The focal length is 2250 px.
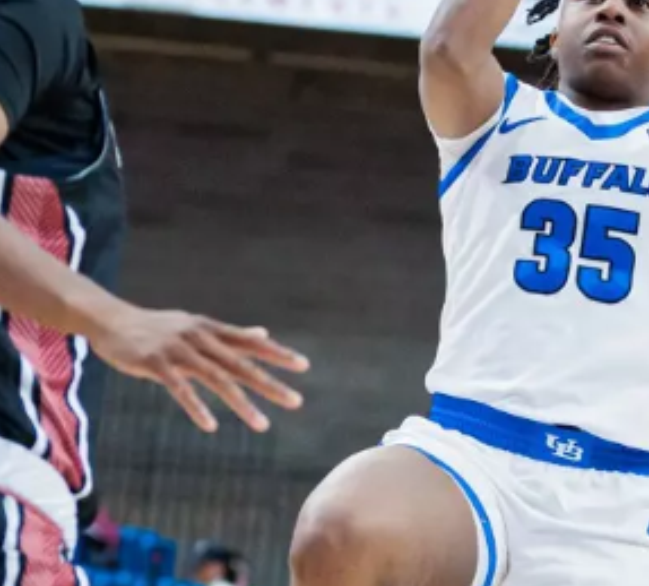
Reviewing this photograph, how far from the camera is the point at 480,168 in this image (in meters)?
4.82

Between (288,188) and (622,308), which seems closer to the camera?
(622,308)

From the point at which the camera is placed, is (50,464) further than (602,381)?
No

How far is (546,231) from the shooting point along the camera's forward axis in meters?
4.70

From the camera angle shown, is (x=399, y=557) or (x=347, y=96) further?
(x=347, y=96)

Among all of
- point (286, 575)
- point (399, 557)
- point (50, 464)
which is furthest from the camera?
point (286, 575)

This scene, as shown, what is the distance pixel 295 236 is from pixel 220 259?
64 centimetres

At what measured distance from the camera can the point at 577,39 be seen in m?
5.01

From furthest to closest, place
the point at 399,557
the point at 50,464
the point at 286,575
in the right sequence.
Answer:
the point at 286,575 → the point at 399,557 → the point at 50,464

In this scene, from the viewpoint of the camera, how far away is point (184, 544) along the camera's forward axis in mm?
16725

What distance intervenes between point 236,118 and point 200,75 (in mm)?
448

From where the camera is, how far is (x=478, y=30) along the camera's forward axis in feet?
15.5

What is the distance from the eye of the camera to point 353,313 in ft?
59.4

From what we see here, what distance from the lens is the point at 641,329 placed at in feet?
15.3

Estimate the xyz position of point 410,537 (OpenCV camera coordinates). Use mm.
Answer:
(167, 475, 4358)

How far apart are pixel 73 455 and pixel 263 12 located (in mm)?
12252

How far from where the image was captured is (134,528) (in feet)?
53.3

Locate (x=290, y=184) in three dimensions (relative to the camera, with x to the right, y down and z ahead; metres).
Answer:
(-0.27, -0.88, 18.27)

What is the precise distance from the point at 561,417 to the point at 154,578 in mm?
11118

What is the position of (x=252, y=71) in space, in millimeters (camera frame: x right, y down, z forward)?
(-585, -1801, 18394)

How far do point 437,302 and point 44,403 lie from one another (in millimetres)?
15174

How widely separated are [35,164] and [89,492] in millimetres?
497

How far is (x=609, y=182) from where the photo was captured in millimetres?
4741
